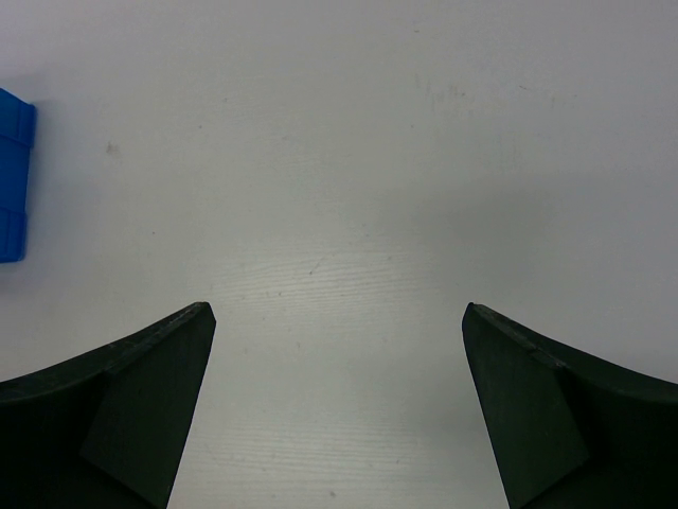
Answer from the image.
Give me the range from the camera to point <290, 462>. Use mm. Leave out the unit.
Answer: 369
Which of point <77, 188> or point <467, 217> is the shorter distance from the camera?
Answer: point <467, 217>
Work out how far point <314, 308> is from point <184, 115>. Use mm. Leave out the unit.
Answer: 254
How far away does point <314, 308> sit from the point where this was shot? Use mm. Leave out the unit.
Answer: 388
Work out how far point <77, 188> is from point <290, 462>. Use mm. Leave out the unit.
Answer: 368
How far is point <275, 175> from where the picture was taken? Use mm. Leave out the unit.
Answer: 418
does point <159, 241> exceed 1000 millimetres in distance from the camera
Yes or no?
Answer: No
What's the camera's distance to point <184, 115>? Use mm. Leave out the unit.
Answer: 450
